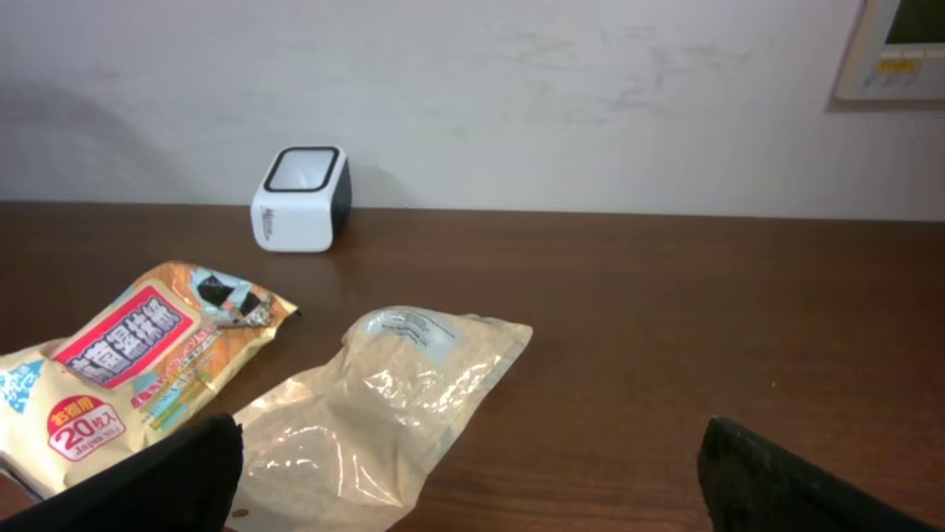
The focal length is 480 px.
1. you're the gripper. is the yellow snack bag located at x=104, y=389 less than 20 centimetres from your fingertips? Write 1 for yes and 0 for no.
0
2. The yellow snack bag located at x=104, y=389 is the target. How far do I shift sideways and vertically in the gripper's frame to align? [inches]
left: 8.9 inches; down: 4.8 inches
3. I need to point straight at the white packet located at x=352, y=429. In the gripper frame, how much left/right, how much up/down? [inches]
left: 2.8 inches; down: 5.5 inches
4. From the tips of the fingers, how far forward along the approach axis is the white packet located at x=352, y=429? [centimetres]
14.8 centimetres
